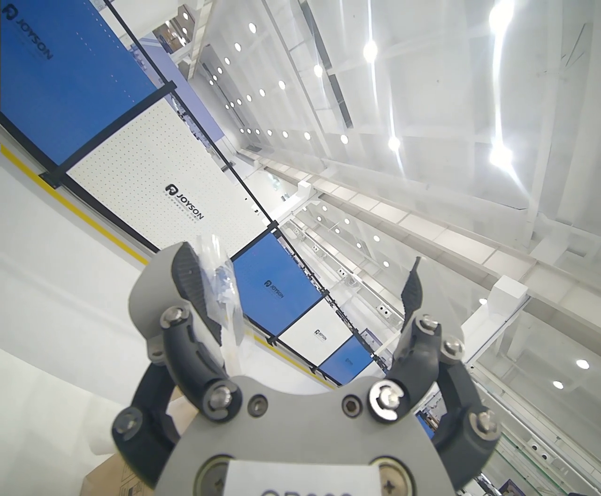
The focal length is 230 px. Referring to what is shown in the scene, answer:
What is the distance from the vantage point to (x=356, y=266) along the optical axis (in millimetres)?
13205

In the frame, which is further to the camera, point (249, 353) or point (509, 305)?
point (509, 305)

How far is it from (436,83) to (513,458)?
1476.7 centimetres

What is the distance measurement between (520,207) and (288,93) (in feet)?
36.32

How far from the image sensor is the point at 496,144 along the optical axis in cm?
597.0

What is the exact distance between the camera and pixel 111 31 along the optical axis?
1345 millimetres

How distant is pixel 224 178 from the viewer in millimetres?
2080

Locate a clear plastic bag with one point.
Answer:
(222,281)

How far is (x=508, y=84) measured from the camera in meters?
4.93

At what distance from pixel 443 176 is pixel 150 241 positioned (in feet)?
29.58

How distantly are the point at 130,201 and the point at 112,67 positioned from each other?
96.5cm

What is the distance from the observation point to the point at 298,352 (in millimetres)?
3610

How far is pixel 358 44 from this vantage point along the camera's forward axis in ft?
23.67

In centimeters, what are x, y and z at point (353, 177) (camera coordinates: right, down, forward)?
(244.2, -369.2, 1182.0)

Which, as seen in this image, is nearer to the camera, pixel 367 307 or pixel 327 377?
pixel 327 377

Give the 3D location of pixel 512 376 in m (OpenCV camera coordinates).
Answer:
(8.918, 5.636, 9.030)

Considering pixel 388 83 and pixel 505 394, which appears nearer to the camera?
pixel 388 83

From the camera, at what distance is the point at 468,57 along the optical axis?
205.68 inches
